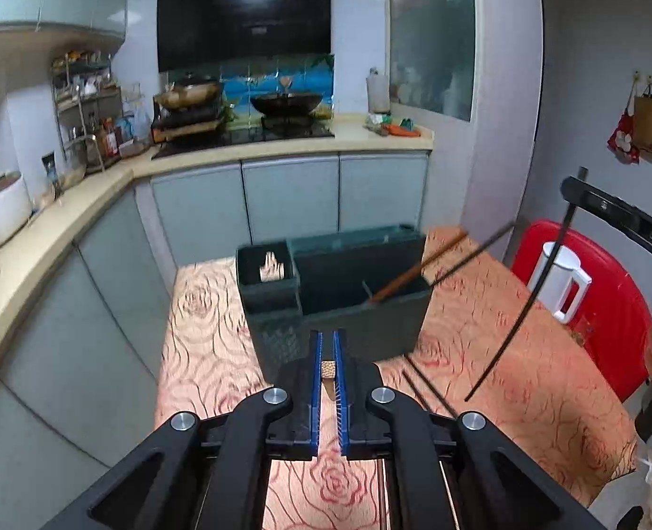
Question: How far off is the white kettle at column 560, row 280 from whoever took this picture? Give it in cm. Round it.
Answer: About 61 cm.

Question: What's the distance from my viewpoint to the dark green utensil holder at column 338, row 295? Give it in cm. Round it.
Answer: About 34 cm.

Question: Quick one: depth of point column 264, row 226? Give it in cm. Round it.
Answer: About 115 cm.

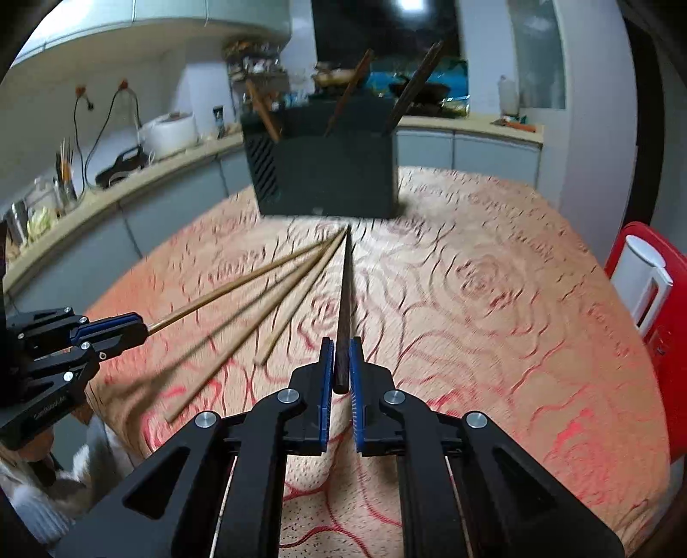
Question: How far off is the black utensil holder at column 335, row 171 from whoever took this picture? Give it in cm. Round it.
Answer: About 31 cm.

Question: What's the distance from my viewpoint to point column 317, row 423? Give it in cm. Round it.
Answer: About 7 cm.

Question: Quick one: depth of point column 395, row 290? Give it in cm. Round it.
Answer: About 23 cm.

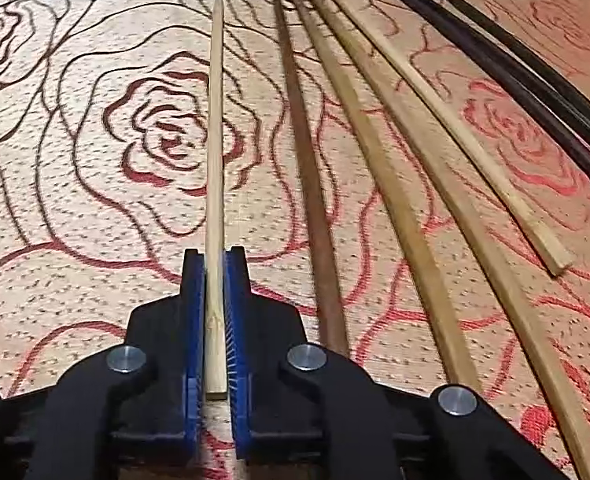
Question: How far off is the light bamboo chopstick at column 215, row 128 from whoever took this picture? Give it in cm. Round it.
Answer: About 17 cm.

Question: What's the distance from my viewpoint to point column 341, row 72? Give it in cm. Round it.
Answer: About 19 cm.

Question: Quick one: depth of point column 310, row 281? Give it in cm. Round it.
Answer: About 14 cm.

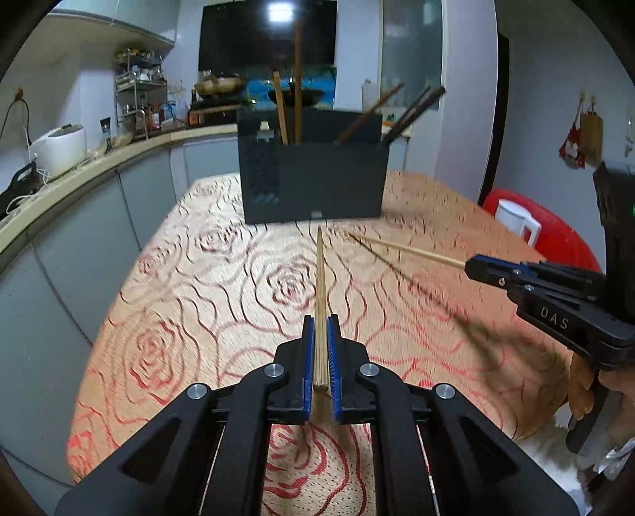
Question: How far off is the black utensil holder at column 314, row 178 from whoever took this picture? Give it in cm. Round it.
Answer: About 32 cm.

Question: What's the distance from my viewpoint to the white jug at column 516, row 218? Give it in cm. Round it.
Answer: About 57 cm.

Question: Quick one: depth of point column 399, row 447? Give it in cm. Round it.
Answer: About 5 cm.

